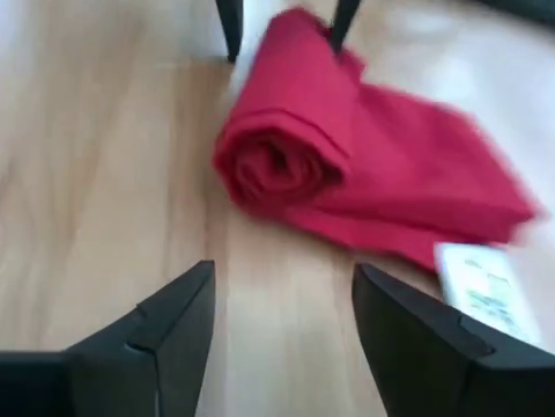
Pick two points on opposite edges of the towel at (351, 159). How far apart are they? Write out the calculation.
Real size ≈ 11.0 cm
Opposite edges: (244, 89), (475, 242)
Size in the image = √((475 − 244)² + (242 − 89)²) = 277 px
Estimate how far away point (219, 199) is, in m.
0.14
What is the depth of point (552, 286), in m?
0.15
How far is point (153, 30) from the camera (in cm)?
19.7
